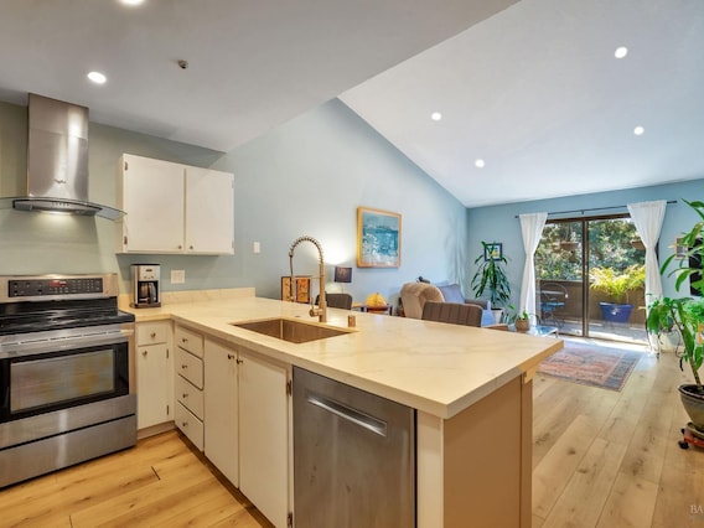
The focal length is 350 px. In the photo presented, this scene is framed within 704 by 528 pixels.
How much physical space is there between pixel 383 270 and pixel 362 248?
23.5 inches

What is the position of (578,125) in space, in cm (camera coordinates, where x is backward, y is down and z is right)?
(-415, -160, 261)

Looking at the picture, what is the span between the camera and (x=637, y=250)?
5408 millimetres

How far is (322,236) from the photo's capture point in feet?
14.5

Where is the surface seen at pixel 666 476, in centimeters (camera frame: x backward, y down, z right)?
(-207, 122, 179)

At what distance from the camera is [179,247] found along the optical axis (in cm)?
280

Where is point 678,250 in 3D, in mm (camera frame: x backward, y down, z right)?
(-4902, -175, 4409)

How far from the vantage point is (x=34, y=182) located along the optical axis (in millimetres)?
2182

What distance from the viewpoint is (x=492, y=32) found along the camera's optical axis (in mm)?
3181

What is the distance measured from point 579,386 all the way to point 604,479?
5.66 feet

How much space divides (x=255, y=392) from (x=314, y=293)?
8.82 feet

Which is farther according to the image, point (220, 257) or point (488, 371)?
point (220, 257)

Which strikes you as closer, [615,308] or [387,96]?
[387,96]

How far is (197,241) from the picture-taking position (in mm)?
2905

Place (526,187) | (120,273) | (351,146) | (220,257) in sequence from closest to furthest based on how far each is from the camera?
(120,273)
(220,257)
(351,146)
(526,187)

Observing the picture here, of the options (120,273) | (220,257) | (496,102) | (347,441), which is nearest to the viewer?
(347,441)

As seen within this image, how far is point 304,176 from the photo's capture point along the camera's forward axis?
13.8 feet

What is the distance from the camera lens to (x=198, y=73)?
2026 mm

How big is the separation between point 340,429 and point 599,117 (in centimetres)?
450

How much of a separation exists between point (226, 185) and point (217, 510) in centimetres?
242

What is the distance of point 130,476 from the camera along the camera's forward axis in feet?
6.39

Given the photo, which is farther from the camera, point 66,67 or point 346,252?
point 346,252

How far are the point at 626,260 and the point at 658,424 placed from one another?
3576 mm
